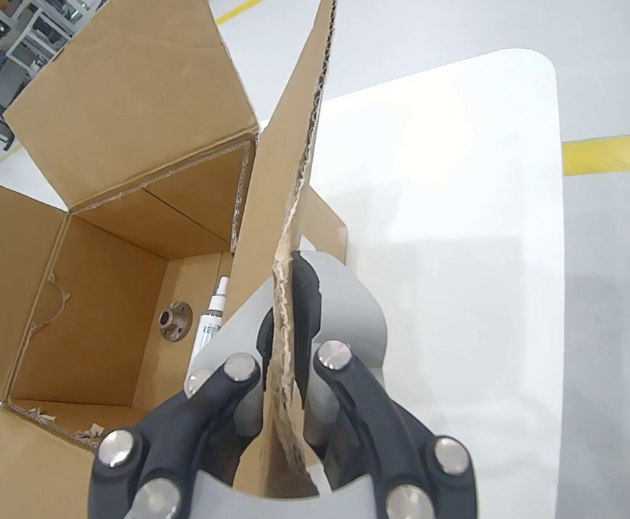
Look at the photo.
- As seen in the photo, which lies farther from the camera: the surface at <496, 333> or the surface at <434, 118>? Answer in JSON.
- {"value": "surface at <434, 118>"}
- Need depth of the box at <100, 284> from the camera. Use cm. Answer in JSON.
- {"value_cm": 41.4}
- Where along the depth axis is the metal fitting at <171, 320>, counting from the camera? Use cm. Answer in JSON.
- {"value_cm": 42.7}
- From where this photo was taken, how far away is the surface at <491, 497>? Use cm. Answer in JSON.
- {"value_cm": 22.3}
